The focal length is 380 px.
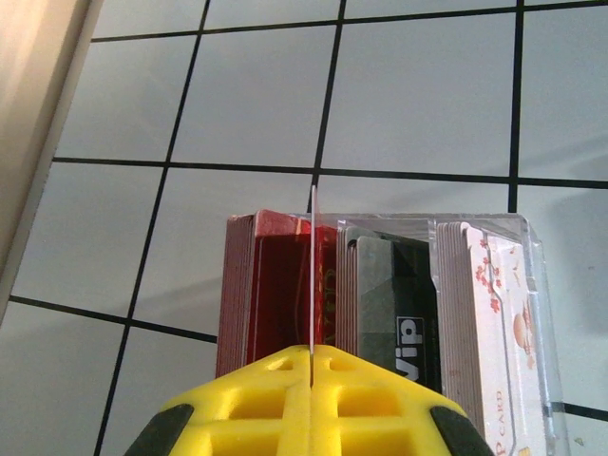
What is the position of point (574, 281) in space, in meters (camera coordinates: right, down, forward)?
(0.121, 0.023, 0.166)

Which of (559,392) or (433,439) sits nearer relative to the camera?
(433,439)

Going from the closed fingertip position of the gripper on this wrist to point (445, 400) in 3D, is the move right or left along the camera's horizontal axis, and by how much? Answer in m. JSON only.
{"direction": "right", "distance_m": 0.024}

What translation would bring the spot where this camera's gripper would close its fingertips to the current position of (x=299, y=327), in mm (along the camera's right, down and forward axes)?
(-2, -1, 36)

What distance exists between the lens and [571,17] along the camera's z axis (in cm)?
19.4

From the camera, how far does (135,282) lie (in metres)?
0.23

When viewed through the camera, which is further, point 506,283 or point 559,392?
point 559,392

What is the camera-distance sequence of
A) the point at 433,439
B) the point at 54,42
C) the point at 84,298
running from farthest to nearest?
the point at 54,42, the point at 84,298, the point at 433,439

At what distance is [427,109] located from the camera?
20.3cm

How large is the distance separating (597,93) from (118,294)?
28.1cm

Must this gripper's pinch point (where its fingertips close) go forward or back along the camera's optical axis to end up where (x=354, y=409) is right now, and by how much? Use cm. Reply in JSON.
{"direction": "back", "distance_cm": 2.1}

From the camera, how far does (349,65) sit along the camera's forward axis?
0.22m

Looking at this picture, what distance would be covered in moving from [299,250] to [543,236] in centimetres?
12.0

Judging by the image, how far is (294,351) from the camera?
0.287 feet

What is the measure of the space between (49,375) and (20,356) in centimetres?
2.8

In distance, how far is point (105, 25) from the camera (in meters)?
0.29

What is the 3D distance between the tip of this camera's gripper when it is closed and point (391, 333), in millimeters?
49

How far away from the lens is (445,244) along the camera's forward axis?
0.443 feet

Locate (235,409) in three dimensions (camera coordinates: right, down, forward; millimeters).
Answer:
(-13, 34, 70)

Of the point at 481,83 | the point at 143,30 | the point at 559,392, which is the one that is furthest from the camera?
the point at 143,30

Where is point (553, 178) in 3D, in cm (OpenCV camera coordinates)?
(12.0, -2.5, 17.8)

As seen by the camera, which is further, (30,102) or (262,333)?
(30,102)

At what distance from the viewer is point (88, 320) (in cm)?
22.9

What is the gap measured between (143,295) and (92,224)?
6.5 centimetres

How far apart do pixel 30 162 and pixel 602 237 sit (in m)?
0.36

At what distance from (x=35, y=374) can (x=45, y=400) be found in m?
0.02

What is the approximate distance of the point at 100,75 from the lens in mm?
278
